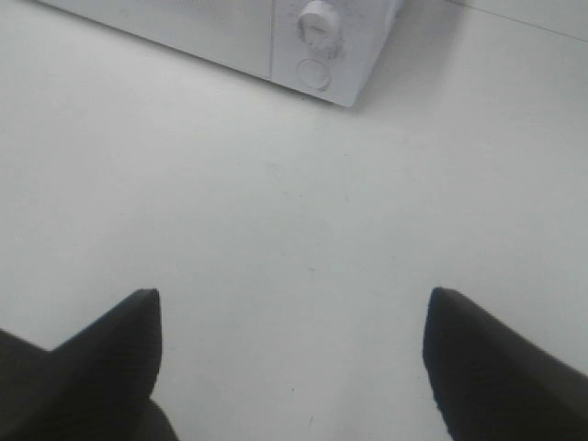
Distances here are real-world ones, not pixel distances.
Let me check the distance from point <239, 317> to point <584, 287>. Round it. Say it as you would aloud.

thirty centimetres

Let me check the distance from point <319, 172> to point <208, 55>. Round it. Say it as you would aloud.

eighteen centimetres

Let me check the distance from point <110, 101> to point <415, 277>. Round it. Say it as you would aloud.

thirty-six centimetres

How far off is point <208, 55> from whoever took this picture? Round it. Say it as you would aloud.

fifty centimetres

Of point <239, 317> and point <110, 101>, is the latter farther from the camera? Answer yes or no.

yes

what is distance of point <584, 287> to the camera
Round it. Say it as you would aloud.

forty-one centimetres

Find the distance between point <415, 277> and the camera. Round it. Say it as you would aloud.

forty-one centimetres

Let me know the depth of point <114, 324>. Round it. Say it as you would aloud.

nine centimetres

